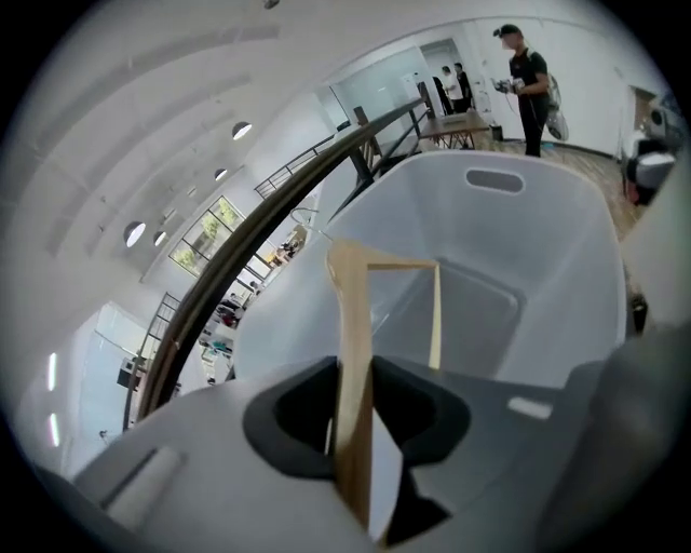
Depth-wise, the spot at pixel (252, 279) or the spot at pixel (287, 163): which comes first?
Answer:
spot at pixel (287, 163)
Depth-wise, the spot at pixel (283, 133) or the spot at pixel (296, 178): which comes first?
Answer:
spot at pixel (296, 178)
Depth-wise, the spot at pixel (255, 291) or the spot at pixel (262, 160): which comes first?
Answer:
spot at pixel (262, 160)
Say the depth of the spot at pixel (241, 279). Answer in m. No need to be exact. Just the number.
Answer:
6.5
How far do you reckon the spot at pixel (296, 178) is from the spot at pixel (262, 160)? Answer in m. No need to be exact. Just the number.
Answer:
6.5
